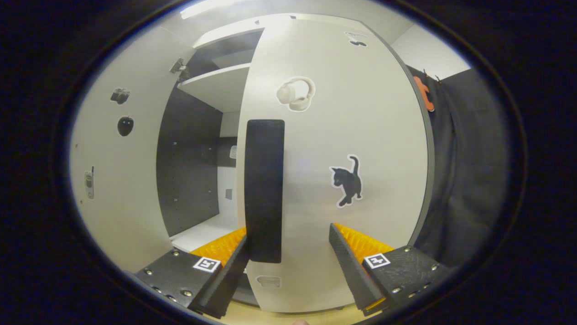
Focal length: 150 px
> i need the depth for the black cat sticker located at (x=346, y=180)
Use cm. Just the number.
14.9
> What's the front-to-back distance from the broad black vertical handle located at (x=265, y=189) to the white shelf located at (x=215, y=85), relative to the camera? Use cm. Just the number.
17.3
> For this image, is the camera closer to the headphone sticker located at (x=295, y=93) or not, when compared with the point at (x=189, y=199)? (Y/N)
Y
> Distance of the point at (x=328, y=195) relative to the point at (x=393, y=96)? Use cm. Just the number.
18.5
